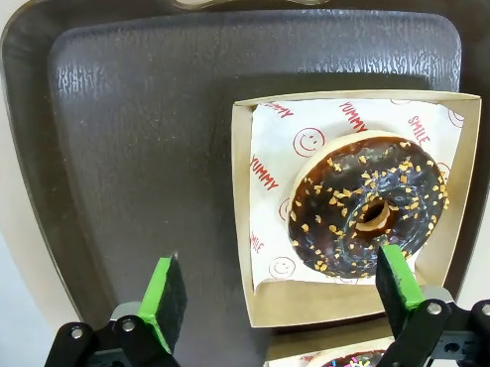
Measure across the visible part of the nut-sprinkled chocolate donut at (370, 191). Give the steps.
True span ≈ 8.9 cm
Opposite edges: (291, 240), (435, 164)
Span in the image = √((435 − 291)² + (240 − 164)²) = 163 px
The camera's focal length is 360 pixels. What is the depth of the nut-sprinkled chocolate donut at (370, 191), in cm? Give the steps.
Distance from the camera = focal length × true span / span in the image = 360 × 8.9 / 163 = 19.7 cm
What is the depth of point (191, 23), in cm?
18.2
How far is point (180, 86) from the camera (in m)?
0.192
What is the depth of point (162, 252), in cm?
22.6
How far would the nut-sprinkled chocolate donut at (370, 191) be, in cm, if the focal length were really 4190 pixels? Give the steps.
Distance from the camera = focal length × true span / span in the image = 4190 × 8.9 / 163 = 228.8 cm
